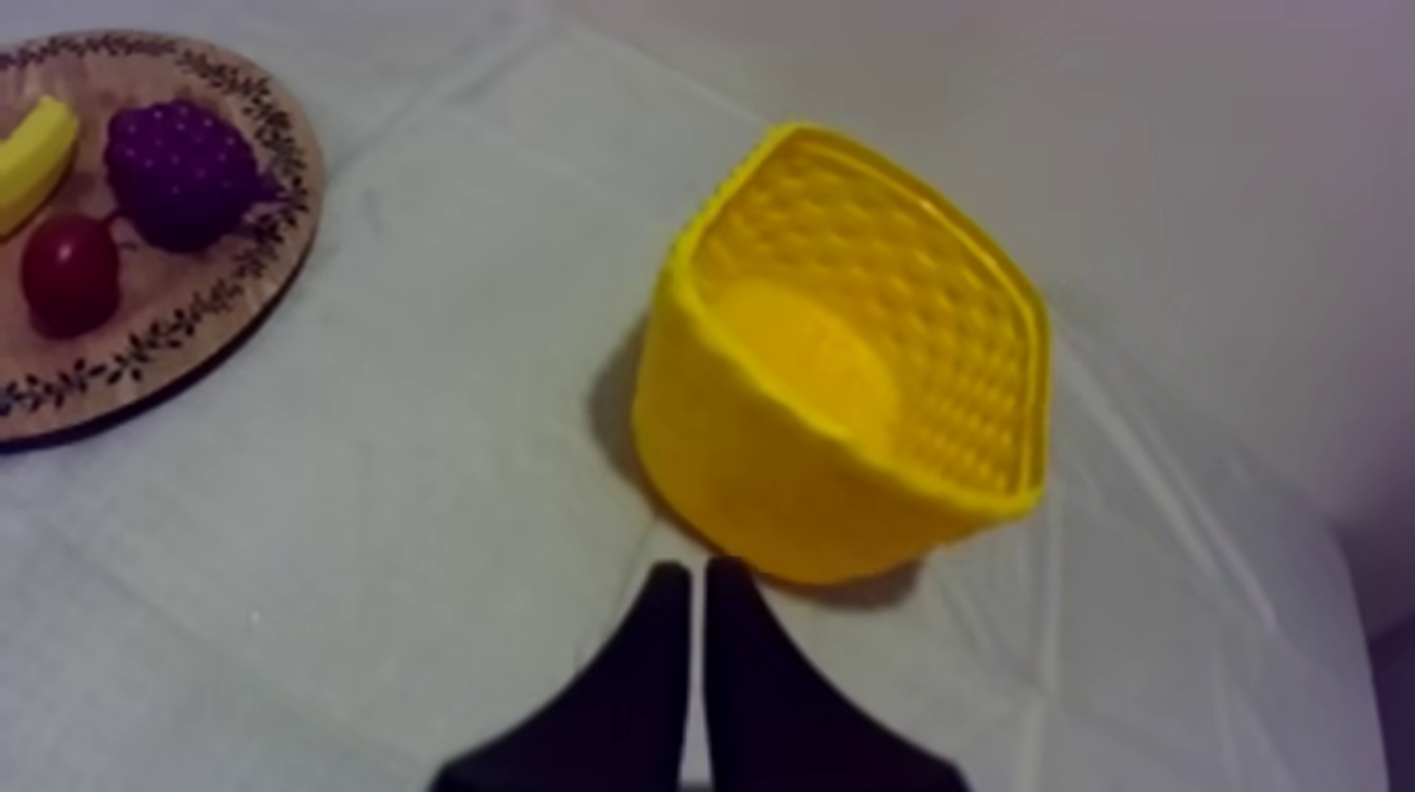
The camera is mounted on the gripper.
[request] Edge to edge, how wide is the yellow basket at (778, 447)?
[A] 107mm
[B] 159mm
[reply] [B] 159mm
[request] At what distance from the camera does the banana at (51, 133) appear?
[A] 137mm
[B] 281mm
[C] 67mm
[reply] [B] 281mm
[request] Estimate how far from the lens the small red fruit at (70, 251) is.
[A] 366mm
[B] 246mm
[reply] [B] 246mm
[request] Give the depth of the round wooden board at (81, 380) relative to the camera.
[A] 250mm
[B] 145mm
[reply] [A] 250mm
